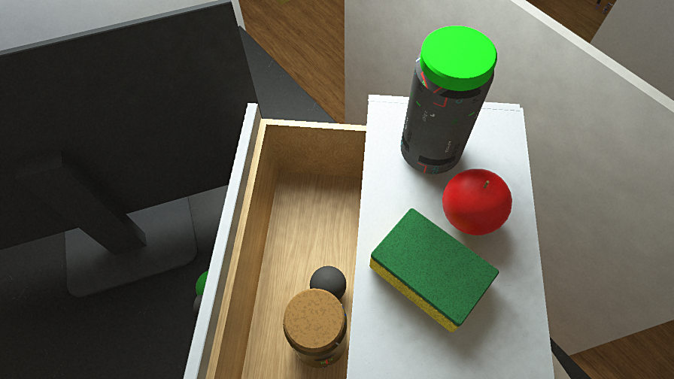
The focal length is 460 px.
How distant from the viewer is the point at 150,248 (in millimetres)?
794

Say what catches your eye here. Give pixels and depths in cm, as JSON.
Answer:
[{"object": "sponge", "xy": [432, 269], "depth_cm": 40.5}, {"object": "monitor", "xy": [121, 140], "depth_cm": 59.1}, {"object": "jar", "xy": [316, 327], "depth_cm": 45.0}]

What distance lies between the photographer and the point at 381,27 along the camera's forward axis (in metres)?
1.193

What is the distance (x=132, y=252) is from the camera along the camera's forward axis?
791 mm

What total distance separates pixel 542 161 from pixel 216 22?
30.59 inches

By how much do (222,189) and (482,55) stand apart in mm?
601

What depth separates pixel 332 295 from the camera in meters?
0.465

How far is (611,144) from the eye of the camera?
2.701 ft

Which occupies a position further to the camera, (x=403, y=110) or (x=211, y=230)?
(x=211, y=230)

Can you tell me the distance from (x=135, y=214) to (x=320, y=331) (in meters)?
0.521

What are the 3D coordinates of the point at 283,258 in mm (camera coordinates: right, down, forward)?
(-71, 92, 611)

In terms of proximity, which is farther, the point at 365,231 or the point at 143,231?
the point at 143,231

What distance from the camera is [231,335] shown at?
0.483 m

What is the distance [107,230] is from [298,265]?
32.6cm

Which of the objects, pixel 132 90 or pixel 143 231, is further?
pixel 143 231

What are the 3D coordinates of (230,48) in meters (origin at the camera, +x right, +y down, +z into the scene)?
(-0.121, -0.160, 0.520)

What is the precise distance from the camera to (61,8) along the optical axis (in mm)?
780

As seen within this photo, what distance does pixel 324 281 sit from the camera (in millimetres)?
549
